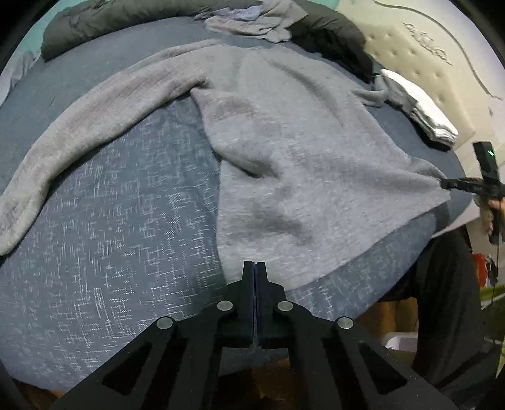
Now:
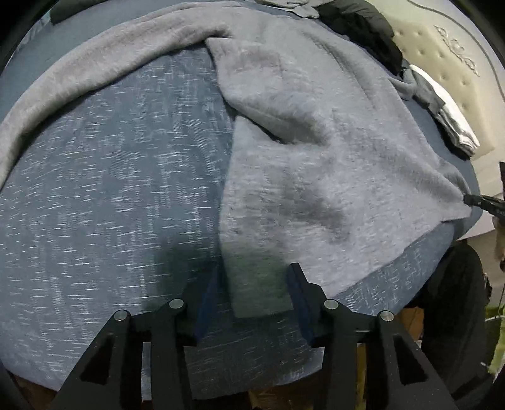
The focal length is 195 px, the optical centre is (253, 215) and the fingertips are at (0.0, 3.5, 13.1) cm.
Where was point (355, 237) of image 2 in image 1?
[321, 240]
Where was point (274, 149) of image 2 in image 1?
[245, 187]
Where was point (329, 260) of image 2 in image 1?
[297, 257]
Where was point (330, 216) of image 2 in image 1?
[292, 227]
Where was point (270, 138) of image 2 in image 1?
[247, 175]
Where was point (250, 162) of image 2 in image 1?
[230, 196]
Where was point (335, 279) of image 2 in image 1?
[305, 272]
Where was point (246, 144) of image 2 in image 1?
[227, 184]
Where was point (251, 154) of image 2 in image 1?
[231, 191]
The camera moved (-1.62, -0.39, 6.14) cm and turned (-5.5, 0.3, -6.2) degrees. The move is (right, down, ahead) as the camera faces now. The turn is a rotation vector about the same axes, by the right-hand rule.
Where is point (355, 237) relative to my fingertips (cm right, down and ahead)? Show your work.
Same point in image 1: (321, 240)
Lens distortion: too large to triangulate
Depth ≈ 15.3 cm
Right of the camera ≈ 8.9 cm
Down from the camera ≈ 2.0 cm
Offset = (right, down, depth) - fingertips = (8.9, 2.0, 15.3) - (0.0, 3.5, 13.1) = (8.9, -1.5, 2.2) cm
Between the fingers? no
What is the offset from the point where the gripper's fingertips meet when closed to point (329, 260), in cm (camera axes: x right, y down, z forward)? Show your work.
Same point in image 1: (297, 257)
Lens distortion: small
With the camera's turn undone = (297, 257) rotated by (5.5, -0.3, 6.2) degrees = (291, 242)
Shift in x = 291 - 329 = -38 px
Pixels from centre = 291 - 253 = 38 px
Depth = (focal length · move right - pixels from centre · move ahead) / shift = (195 · (-1.62) - 38 · 6.14) / (-38) = (-315.9 - 233.32) / (-38) = -549.22 / (-38) = 14.5 cm
Right of the camera ≈ 6.0 cm
Down from the camera ≈ 3.6 cm
Offset = (right, down, depth) - fingertips = (6.0, 3.6, 14.5) - (0.0, 3.5, 13.1) = (6.0, 0.1, 1.4) cm
Between the fingers? no
